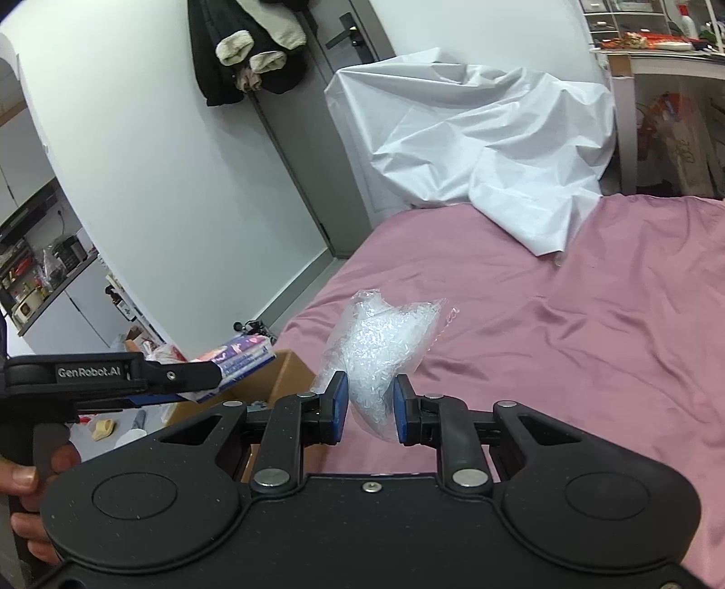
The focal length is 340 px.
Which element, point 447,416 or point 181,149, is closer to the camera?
point 447,416

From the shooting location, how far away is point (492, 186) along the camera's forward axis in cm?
55.2

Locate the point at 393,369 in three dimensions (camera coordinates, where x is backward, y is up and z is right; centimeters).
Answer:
(-13.9, -2.9, 0.9)

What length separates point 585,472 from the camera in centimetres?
5.0

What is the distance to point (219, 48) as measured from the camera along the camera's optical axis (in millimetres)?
817

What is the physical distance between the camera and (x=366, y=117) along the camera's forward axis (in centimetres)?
65.4

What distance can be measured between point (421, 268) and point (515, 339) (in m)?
0.202

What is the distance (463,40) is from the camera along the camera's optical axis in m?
0.723

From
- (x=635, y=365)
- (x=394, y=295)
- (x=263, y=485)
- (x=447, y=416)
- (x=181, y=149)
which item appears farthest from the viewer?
(x=181, y=149)

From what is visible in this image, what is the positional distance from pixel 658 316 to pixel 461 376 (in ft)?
0.683

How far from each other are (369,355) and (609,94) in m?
0.640

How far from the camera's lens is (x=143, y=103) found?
3.063ft

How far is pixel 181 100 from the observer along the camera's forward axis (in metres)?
1.050

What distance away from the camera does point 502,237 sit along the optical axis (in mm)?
459

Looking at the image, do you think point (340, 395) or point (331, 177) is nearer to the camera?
point (340, 395)

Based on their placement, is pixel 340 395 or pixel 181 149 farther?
pixel 181 149

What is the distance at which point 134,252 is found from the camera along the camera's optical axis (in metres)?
1.042

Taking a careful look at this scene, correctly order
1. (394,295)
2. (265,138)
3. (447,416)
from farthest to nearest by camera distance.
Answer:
(265,138) > (394,295) > (447,416)

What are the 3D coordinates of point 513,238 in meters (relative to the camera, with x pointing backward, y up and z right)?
(-0.446, 0.085, 0.201)

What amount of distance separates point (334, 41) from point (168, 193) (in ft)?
2.754

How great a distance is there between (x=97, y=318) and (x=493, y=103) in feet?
8.065

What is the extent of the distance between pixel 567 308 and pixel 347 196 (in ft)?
4.158

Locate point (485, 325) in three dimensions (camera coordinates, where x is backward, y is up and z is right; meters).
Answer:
(-0.346, -0.030, 0.121)
